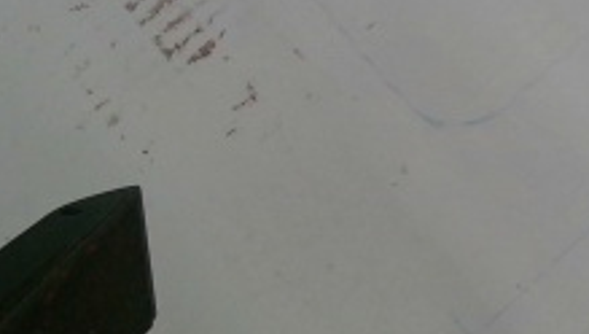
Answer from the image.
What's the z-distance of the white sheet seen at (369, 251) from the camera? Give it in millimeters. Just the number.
273
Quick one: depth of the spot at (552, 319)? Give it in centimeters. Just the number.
26
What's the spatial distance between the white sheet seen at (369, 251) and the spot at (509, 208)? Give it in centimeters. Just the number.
7
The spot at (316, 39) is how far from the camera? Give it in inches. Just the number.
12
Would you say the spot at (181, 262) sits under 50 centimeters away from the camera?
yep
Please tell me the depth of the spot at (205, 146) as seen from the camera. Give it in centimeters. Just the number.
29
